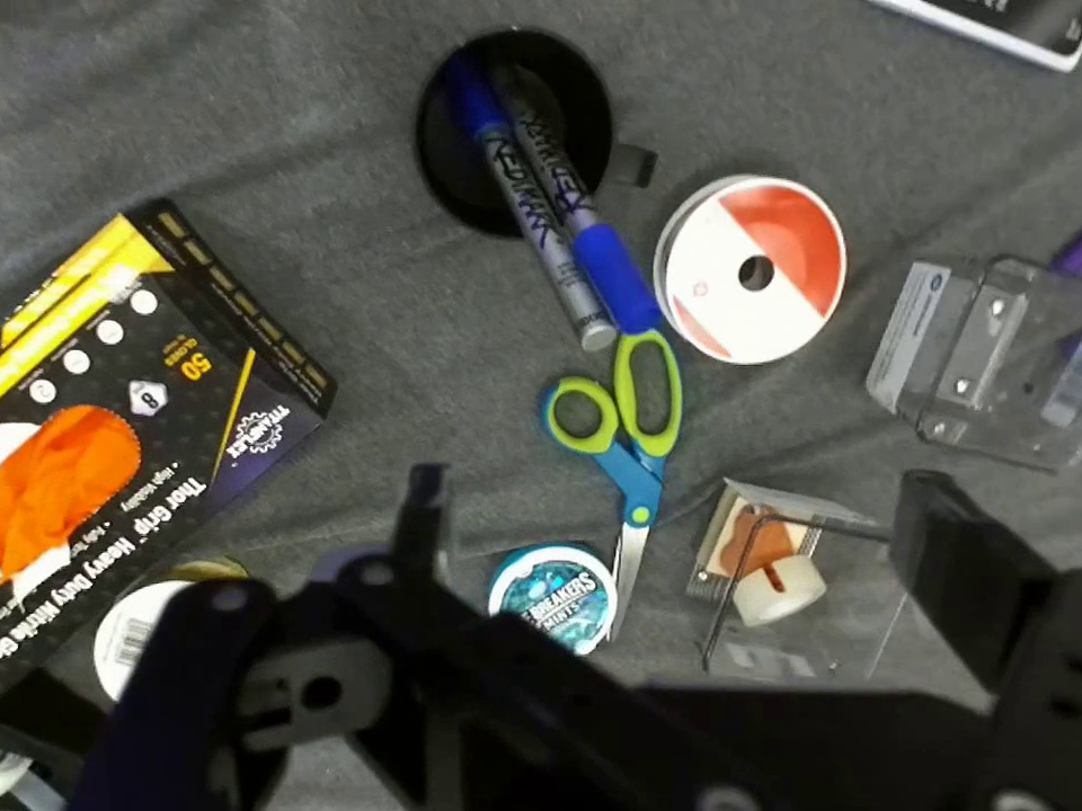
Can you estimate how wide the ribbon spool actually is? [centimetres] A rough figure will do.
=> 11 centimetres
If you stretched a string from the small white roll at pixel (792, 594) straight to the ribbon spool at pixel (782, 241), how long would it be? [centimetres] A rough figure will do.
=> 21 centimetres
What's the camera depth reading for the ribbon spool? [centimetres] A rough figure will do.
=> 45 centimetres
